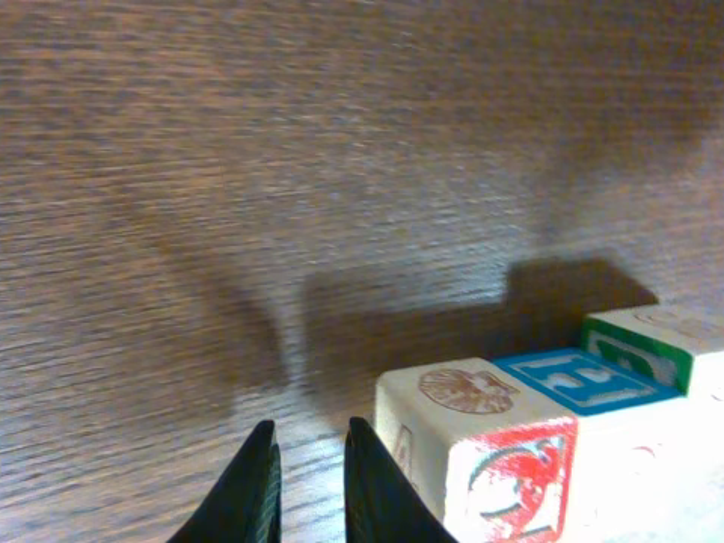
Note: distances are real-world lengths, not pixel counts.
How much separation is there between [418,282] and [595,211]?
0.176 feet

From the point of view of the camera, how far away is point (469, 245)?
0.120 m

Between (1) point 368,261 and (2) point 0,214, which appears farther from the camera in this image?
(1) point 368,261

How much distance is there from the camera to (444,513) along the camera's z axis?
91 mm

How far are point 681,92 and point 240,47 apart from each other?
0.117 meters

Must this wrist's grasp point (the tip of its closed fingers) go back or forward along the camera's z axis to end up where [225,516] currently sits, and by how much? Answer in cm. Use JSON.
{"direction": "back", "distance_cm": 3.6}

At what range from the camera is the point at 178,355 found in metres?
0.097

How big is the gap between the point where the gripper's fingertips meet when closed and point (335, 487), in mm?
30

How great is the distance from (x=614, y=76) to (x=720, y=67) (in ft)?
0.122

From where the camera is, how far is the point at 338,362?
0.368 feet

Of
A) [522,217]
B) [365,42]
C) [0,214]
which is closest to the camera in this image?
[0,214]

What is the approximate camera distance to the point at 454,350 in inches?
4.90

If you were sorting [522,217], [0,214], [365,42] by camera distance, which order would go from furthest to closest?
[522,217] > [365,42] > [0,214]

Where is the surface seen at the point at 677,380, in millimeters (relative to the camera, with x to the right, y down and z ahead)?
(70, 24, 114)

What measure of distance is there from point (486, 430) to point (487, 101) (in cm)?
7.2

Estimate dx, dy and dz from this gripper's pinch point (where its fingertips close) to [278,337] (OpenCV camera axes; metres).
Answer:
(-0.008, -0.020, 0.011)

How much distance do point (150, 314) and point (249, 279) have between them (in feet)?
0.069

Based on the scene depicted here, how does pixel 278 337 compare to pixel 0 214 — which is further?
pixel 278 337

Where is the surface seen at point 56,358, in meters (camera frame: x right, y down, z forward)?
(-0.058, 0.017, 0.088)

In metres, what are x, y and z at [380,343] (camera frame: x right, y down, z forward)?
(0.004, 0.017, 0.116)

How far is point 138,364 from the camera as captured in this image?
0.094m

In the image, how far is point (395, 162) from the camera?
108 millimetres

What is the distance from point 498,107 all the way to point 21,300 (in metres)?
0.108

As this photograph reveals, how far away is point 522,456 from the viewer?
9.5cm

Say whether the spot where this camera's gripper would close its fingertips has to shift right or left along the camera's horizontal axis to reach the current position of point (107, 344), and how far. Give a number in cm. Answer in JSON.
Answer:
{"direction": "left", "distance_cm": 4.0}

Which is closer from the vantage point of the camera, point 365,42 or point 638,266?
point 365,42

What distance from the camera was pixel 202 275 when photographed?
9.6cm
